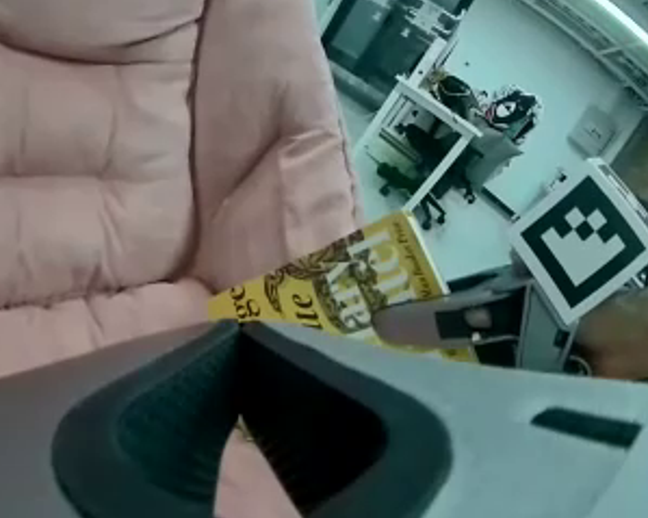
<question>Checking: how far is the book seen at (341, 280) from my camera right now?</question>
<answer>About 29.7 centimeters.</answer>
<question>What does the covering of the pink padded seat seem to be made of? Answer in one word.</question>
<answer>Fabric</answer>
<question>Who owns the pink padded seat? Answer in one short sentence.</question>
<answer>I can't tell who owns it from the photo.</answer>
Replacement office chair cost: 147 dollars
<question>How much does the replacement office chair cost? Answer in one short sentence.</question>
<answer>The replacement office chair costs 147 dollars.</answer>
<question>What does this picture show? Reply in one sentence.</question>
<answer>A gripper with a black-and-white square marker is holding a yellow item with printed lettering in front of a pink cushioned seat, with a white desk and an office chair in the background.</answer>
